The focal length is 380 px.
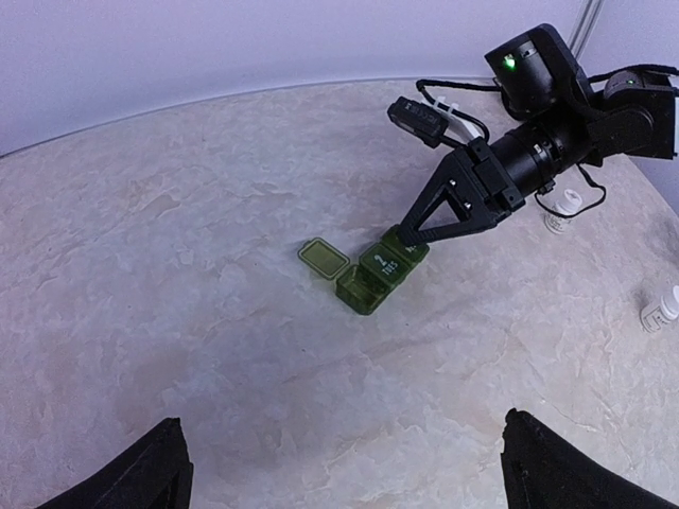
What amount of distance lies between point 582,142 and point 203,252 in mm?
355

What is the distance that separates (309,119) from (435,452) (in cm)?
41.2

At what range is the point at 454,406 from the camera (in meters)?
0.273

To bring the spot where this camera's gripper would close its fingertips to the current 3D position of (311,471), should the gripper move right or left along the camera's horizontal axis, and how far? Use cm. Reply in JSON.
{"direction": "left", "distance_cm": 2.2}

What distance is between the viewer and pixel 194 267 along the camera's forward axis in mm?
323

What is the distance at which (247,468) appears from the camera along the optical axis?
231 millimetres

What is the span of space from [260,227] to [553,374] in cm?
31.1

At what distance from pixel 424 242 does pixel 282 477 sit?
0.213 m

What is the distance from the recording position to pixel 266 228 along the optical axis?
1.173ft

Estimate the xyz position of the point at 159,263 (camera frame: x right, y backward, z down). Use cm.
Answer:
(-16.8, -32.2, 0.8)

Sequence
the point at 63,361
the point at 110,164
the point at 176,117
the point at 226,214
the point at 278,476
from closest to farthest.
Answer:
the point at 278,476
the point at 63,361
the point at 226,214
the point at 110,164
the point at 176,117

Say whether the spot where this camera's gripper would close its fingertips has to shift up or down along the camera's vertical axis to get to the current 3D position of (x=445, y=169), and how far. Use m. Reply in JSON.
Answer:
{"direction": "up", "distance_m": 0.120}

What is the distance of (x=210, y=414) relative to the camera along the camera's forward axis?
0.825 feet

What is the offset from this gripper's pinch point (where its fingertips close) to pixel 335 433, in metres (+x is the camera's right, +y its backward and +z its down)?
(-0.005, -0.160, 0.080)

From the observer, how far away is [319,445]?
0.248 metres

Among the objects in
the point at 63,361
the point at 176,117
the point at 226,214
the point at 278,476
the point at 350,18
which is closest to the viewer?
the point at 278,476

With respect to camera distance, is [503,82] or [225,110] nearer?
[503,82]

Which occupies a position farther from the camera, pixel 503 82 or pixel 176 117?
pixel 176 117

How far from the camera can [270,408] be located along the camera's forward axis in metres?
0.260

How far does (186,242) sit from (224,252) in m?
0.042

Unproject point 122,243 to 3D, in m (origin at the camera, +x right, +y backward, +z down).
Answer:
(-0.217, -0.330, -0.012)

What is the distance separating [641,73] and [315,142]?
14.31 inches

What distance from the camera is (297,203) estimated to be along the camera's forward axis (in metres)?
0.381

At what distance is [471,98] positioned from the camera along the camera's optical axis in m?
0.567

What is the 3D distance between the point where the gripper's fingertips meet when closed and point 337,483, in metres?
0.177

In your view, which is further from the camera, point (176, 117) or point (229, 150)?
point (176, 117)

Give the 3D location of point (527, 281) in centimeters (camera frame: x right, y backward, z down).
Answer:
(19.2, -35.3, 2.7)
